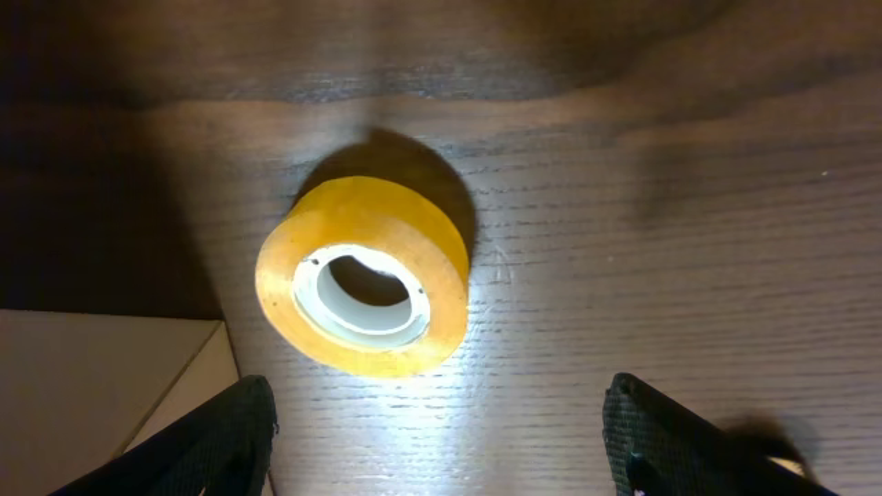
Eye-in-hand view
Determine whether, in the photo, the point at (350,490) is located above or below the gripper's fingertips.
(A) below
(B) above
(A) below
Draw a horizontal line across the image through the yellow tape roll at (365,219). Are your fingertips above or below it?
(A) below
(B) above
(A) below
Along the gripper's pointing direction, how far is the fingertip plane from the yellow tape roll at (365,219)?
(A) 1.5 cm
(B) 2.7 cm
(B) 2.7 cm
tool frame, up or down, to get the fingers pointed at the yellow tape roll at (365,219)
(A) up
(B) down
(A) up
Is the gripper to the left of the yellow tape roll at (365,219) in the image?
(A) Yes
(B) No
(B) No
